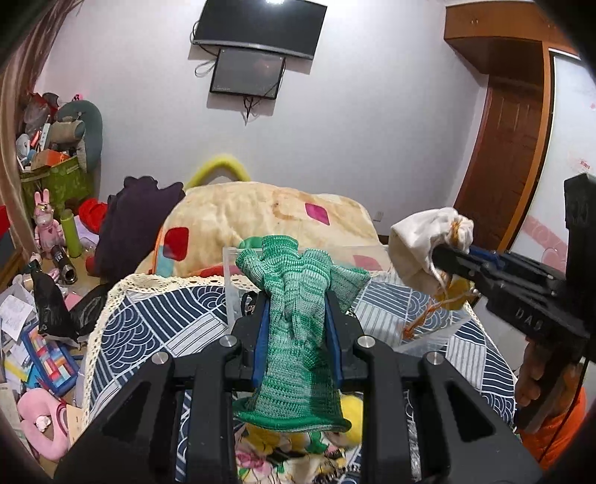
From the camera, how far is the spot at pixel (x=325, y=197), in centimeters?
88.2 centimetres

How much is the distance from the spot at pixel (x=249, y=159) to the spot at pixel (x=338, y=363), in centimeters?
148.3 centimetres

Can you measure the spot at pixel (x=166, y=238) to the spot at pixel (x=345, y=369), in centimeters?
59.7 centimetres

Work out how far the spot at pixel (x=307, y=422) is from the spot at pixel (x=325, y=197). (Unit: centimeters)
84.9 centimetres

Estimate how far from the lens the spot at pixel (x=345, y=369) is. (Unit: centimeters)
6.8 centimetres

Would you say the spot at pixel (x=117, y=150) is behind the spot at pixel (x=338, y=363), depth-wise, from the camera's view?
yep

